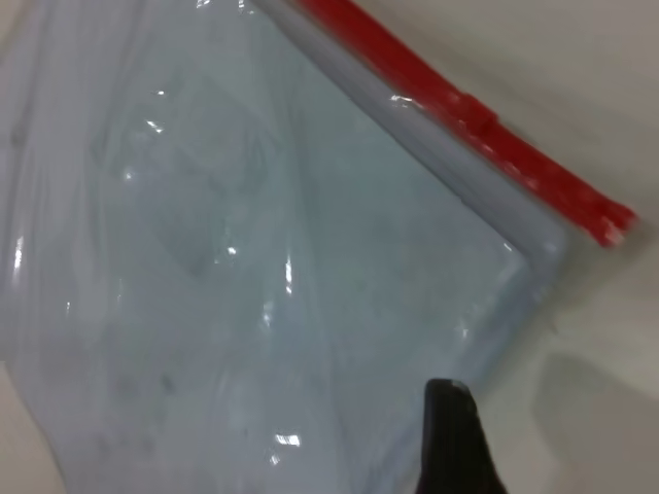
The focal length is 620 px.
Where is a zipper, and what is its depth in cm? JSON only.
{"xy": [463, 113], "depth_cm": 18.9}
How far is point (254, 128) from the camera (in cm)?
24.2
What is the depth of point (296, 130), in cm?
23.1
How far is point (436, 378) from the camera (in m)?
0.192
